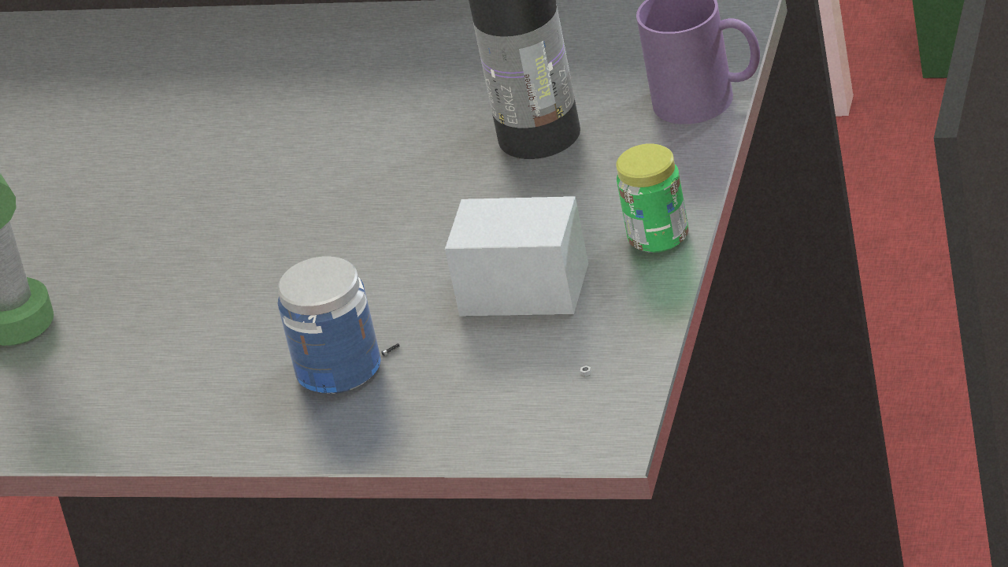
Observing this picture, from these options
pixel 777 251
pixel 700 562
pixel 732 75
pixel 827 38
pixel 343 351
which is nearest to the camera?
pixel 343 351

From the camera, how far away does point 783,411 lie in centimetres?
520.2

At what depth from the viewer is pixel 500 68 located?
448.0 centimetres

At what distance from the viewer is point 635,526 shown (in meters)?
5.364

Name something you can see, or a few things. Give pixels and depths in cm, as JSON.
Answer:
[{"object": "jar", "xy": [327, 325], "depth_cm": 421.8}]

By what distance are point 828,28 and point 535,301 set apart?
1.851 m

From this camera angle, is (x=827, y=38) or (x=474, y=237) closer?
(x=474, y=237)

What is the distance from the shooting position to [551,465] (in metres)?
4.125

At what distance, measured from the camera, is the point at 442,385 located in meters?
4.255

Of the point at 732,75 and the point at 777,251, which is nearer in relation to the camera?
the point at 732,75

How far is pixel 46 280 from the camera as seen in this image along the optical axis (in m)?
4.514

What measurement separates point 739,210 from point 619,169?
0.719 metres

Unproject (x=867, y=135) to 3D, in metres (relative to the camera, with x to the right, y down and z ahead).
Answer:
(0.512, -0.208, 6.116)

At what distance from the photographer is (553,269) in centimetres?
428.1

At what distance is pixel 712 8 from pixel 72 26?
0.800 m

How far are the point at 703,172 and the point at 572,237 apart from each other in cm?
22.3

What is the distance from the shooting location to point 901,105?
6163mm

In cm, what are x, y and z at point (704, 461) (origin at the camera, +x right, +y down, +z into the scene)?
(24.4, 21.7, 527.6)
